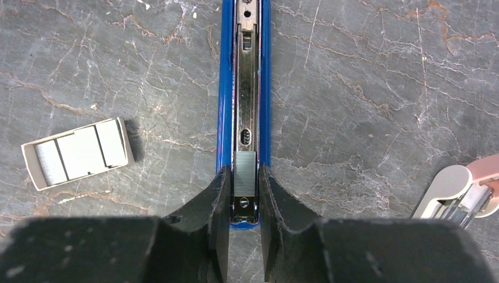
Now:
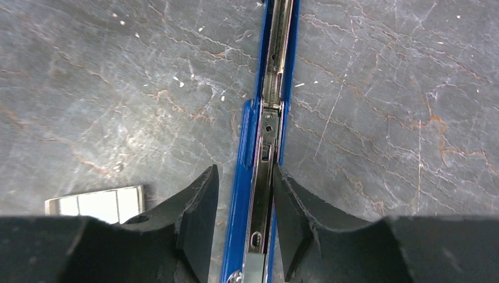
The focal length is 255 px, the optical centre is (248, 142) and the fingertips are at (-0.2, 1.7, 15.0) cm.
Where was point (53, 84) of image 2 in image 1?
[7, 26]
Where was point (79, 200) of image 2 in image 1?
[58, 144]
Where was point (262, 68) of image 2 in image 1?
out of view
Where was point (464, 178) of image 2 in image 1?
[475, 66]
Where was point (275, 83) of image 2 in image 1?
out of view
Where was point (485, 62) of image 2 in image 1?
out of view
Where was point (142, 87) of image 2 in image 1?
[105, 15]
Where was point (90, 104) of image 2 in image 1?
[52, 42]
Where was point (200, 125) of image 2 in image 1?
[175, 48]
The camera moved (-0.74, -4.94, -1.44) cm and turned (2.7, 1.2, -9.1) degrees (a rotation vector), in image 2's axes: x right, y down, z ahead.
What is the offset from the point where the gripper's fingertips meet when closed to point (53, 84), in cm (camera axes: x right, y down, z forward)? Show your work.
Match in image 1: (7, 26)
Lens distortion: small
With the camera's turn undone = (7, 26) rotated by (-2.7, -1.2, 9.1) degrees = (23, 2)
Parallax in y = 2 - 84 = -82 px
Pixels from centre = 2 - 142 = -140 px
Depth = (focal length * move down - pixels from centre * move ahead) / parallax = (255 * (-4.94) - (-140) * (-1.44)) / (-82) = (-1259.7 - 201.6) / (-82) = -1461.3 / (-82) = 17.8 cm
Right of the camera ≈ -13.8 cm
Down from the camera ≈ -4.1 cm
Offset = (right, down, depth) - fingertips = (-13.8, -4.1, 17.8) - (-0.2, 1.7, 15.0) = (-13.6, -5.8, 2.8) cm
Between the fingers? no
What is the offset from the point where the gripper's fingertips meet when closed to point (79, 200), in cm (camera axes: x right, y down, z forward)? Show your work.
Match in image 1: (58, 144)
Lens distortion: small
With the camera's turn undone = (58, 144) rotated by (-2.7, -1.2, 9.1) degrees = (51, 125)
Parallax in y = 125 - 200 = -75 px
Pixels from centre = 125 - 142 = -17 px
Depth = (focal length * move down - pixels from centre * move ahead) / parallax = (255 * (-4.94) - (-17) * (-1.44)) / (-75) = (-1259.7 - 24.48) / (-75) = -1284.18 / (-75) = 17.1 cm
Right of the camera ≈ -11.5 cm
Down from the camera ≈ 3.9 cm
Offset = (right, down, depth) - fingertips = (-11.5, 3.9, 17.1) - (-0.2, 1.7, 15.0) = (-11.3, 2.2, 2.1) cm
Between the fingers? no
